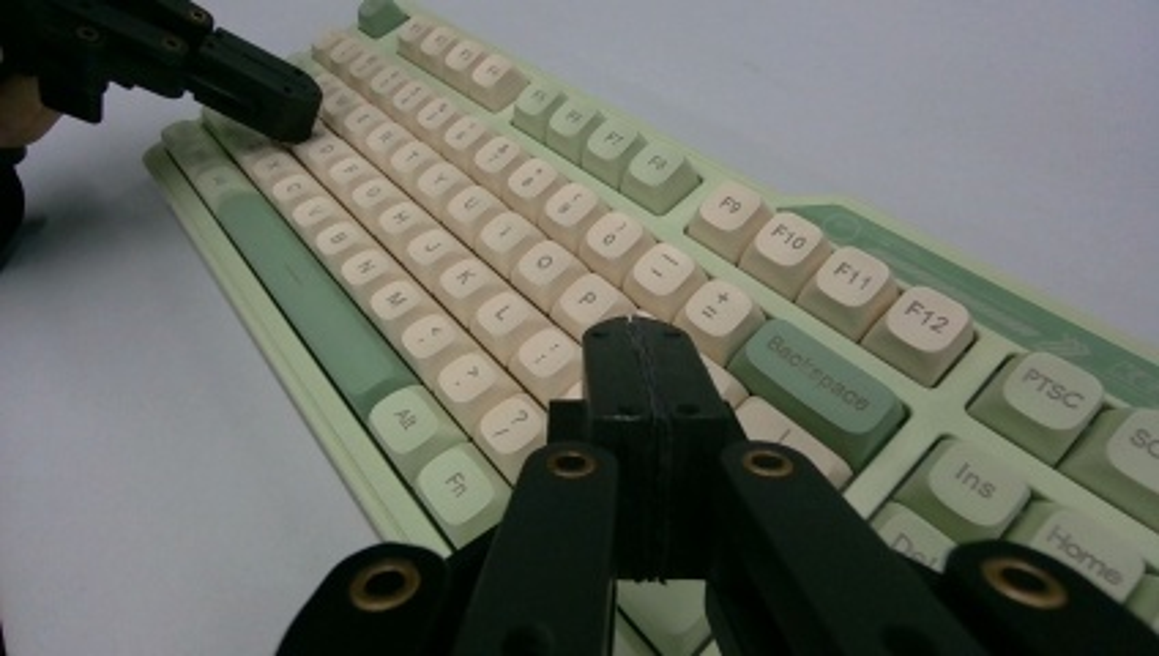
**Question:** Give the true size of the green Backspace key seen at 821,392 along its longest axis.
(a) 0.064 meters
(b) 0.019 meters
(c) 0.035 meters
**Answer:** (c)

